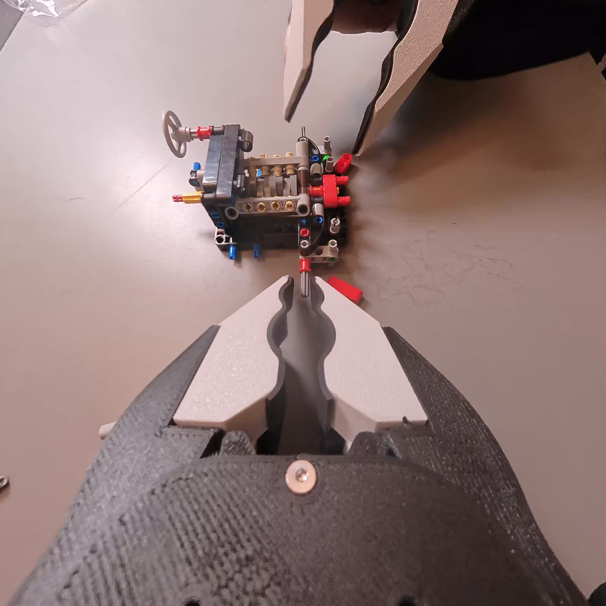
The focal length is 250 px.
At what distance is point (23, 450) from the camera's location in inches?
5.27

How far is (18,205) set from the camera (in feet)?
0.613

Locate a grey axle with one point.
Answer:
(305, 283)

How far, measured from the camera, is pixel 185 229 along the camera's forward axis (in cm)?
17.9

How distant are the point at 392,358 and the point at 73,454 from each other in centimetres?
16.9

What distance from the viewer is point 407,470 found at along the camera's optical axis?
0.051 metres

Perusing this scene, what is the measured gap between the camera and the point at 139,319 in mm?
158

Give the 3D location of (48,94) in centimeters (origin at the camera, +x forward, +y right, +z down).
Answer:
(22.7, -22.7, -18.6)

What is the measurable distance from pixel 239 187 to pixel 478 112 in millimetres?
219

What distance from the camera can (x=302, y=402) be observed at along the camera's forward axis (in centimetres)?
14.1

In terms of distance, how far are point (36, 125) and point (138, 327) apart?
8.40 inches

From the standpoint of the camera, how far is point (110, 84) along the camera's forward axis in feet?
0.757

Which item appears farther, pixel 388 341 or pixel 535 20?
pixel 535 20

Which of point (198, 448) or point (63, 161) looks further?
point (63, 161)

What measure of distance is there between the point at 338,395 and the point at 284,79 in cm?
17.1

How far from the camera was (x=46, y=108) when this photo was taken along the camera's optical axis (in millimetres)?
221

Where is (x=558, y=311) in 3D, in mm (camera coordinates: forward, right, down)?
(156, 157, 5)

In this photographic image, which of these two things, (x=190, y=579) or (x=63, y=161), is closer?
(x=190, y=579)
